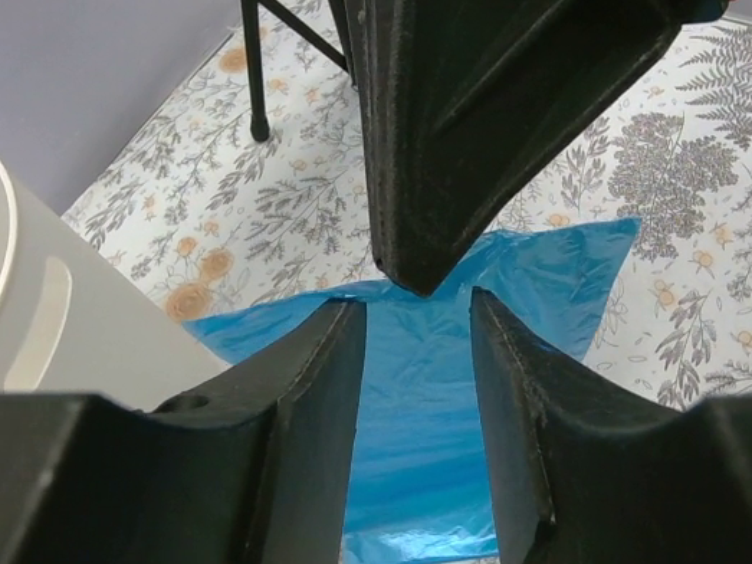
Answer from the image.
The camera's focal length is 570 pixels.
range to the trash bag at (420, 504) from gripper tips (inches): 10.8
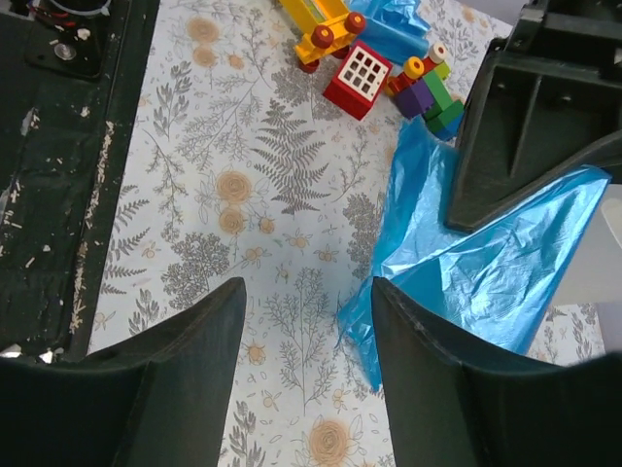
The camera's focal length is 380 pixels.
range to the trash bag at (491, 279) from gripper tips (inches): 3.5
